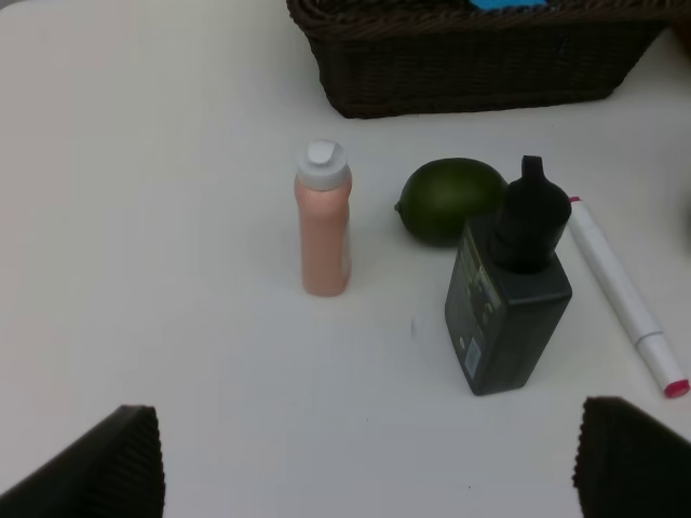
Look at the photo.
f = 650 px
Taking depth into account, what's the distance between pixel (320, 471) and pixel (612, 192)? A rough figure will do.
12 inches
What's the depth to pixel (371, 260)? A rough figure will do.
18 inches
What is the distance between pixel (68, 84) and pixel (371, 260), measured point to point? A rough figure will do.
12 inches
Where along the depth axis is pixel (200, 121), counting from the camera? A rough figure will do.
21 inches
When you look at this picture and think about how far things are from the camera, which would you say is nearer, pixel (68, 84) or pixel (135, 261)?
pixel (135, 261)
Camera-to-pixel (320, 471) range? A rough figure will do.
14 inches
